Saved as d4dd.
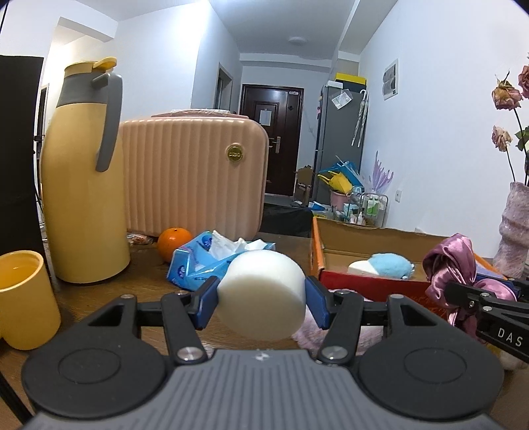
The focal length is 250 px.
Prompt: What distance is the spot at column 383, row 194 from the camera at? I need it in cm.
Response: 202.8

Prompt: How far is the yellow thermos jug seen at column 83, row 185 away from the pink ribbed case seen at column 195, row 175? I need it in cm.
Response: 19.5

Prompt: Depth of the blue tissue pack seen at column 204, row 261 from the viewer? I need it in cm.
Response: 32.8

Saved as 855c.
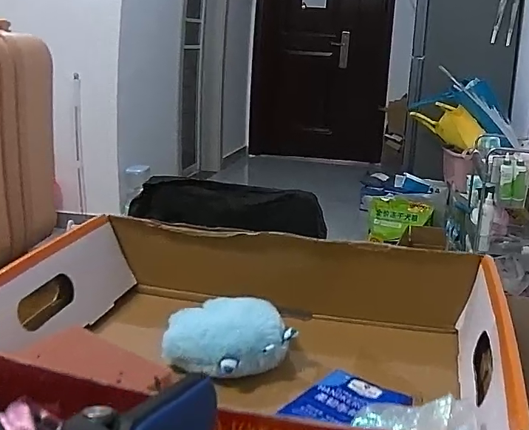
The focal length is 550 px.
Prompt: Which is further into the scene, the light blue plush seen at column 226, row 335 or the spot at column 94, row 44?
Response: spot at column 94, row 44

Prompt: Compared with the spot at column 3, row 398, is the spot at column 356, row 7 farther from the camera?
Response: Yes

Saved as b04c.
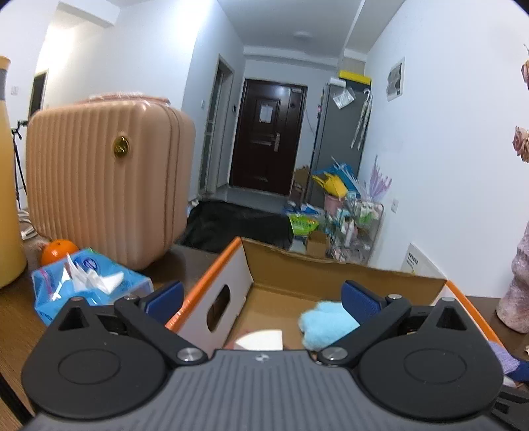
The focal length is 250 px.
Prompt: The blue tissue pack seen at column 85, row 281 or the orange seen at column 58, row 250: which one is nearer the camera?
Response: blue tissue pack

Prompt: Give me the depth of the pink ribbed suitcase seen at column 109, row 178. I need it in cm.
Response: 26.3

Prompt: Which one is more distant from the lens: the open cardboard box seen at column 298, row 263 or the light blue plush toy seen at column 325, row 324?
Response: open cardboard box

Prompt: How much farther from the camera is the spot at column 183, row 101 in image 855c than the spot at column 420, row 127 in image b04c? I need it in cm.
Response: 245.8

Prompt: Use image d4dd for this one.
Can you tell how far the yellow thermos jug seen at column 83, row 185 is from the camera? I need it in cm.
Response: 24.7

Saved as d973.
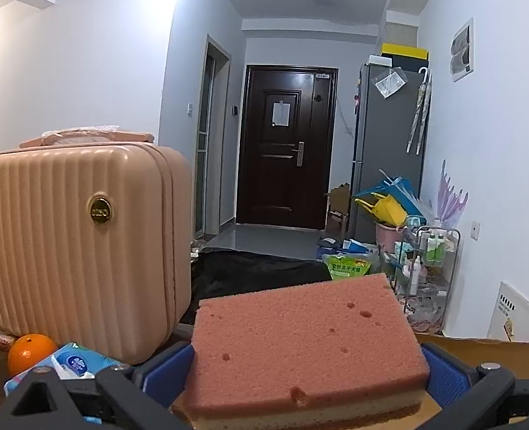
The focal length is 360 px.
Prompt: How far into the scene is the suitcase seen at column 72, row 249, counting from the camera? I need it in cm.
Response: 32.5

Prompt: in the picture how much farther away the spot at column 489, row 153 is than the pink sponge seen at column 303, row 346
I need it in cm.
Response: 130.1

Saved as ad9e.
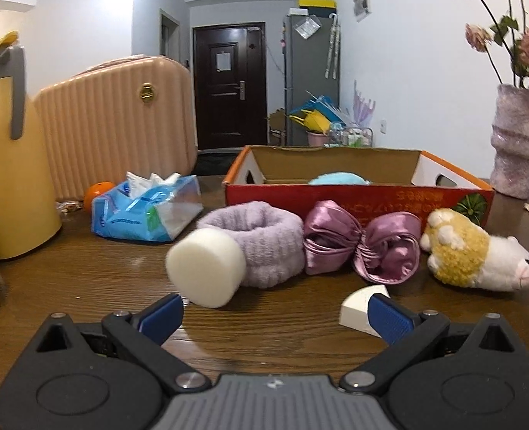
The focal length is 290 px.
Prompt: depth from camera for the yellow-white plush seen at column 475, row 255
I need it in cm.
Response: 19.9

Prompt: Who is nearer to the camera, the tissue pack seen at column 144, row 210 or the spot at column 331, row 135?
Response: tissue pack seen at column 144, row 210

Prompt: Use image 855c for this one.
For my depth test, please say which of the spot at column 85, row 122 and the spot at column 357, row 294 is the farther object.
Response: spot at column 85, row 122

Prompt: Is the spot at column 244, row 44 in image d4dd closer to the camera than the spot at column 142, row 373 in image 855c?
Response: No

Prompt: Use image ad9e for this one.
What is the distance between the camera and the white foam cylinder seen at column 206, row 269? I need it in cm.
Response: 20.9

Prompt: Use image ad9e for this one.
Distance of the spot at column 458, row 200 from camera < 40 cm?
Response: Yes

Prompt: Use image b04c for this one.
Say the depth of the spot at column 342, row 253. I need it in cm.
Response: 194.4

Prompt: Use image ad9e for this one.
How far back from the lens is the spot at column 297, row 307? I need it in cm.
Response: 22.4

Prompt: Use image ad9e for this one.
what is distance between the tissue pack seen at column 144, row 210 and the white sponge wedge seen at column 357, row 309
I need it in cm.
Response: 26.1

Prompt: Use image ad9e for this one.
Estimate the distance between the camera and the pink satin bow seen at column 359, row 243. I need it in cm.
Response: 25.5

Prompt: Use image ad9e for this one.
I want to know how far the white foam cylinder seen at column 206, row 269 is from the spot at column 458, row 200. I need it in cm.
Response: 28.2

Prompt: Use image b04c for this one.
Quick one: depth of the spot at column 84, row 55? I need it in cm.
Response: 212.6

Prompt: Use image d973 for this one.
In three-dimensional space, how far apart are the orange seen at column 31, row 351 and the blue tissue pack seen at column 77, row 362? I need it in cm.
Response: 5.7

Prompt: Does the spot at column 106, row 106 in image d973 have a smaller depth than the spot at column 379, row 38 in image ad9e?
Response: No

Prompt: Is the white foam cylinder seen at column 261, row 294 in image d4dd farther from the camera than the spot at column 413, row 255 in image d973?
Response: No

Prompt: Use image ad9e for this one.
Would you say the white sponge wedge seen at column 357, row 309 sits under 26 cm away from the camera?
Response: Yes

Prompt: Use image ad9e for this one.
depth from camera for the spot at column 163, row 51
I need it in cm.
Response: 309.7

